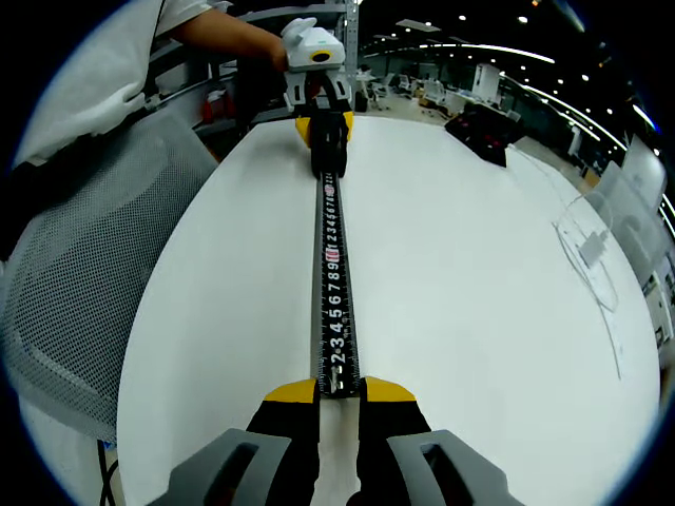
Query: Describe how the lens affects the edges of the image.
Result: The wide fisheye-style lens bends straight lines and leaves the corners dark.
Query: Determine whether the point seen at (328,134) is positioned at a distance of less than 12 centimetres from the camera.
Result: no
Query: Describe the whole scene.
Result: A black measuring tape with white numbers is stretched across a white table, between the gripper in the foreground and a white handheld device with yellow-tipped jaws held by a person at the far end. A mesh chair is on the left, and a white cable and a dark object lie on the right side of the table. Behind it is a large office with desks, chairs and strips of ceiling lights.
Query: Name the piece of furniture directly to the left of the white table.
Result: A grey mesh-backed chair
Query: What's the z-distance of pixel (386,115) from the camera?
Result: 275.9 centimetres
